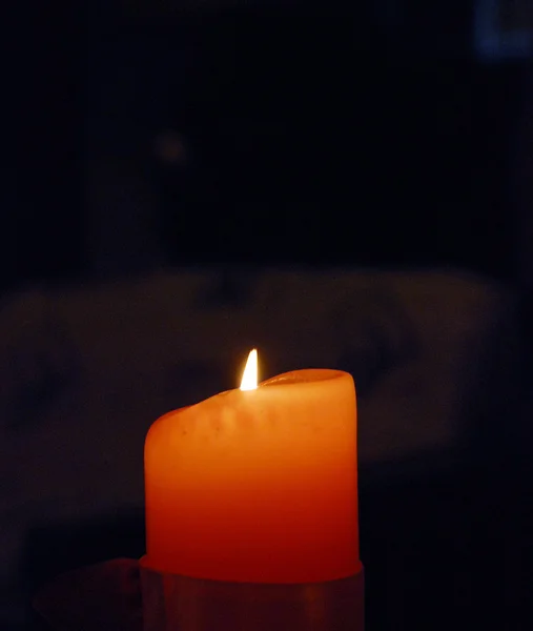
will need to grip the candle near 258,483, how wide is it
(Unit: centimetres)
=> 7.1 cm
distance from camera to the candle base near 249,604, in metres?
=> 0.453 m
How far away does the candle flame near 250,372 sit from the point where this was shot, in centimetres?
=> 48.9 cm
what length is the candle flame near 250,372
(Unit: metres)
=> 0.015 m
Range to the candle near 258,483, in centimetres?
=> 46.0 cm
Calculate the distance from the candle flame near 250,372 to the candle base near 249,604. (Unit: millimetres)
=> 82 mm
